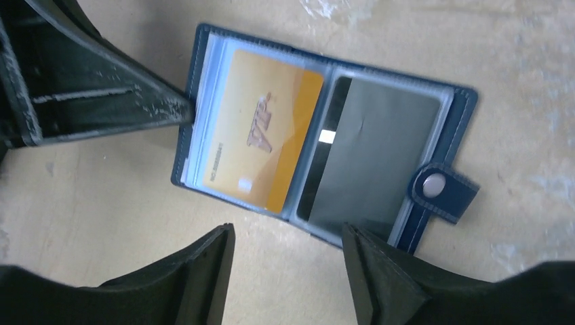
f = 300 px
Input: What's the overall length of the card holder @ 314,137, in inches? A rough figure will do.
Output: It measures roughly 6in.
